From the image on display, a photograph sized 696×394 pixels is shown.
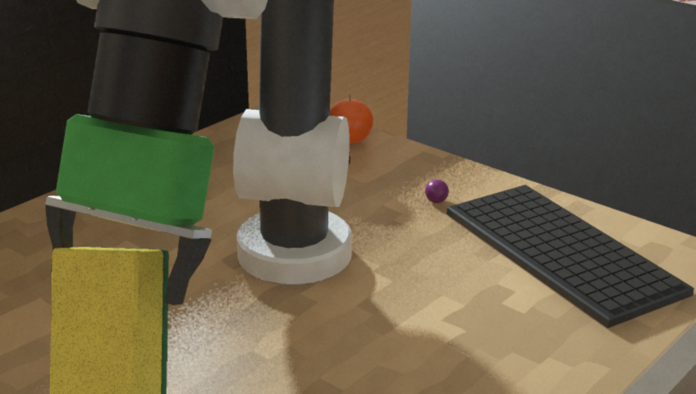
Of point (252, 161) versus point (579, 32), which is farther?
point (579, 32)

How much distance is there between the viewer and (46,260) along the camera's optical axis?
1.283 metres

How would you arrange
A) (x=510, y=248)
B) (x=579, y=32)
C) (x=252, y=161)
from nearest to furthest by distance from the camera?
(x=252, y=161) → (x=510, y=248) → (x=579, y=32)

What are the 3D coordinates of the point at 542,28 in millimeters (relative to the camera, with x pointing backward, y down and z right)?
(-1808, -285, 328)

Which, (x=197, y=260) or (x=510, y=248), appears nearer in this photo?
(x=197, y=260)

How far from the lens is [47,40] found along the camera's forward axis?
1.475 meters

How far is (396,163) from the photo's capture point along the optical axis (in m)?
1.528

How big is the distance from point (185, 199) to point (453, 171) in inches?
34.11

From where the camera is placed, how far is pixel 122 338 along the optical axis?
0.685 meters

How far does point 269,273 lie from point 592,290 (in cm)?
36.7

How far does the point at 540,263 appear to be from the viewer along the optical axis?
1.255 m

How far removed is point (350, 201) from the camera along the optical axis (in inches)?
56.08

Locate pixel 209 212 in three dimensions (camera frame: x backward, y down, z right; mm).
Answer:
(-1395, 20, -180)

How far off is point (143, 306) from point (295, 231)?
1.811 ft

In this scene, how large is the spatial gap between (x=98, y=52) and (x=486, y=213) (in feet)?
2.511

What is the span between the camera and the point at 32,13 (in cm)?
144.3

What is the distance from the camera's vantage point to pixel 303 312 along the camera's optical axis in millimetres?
1188
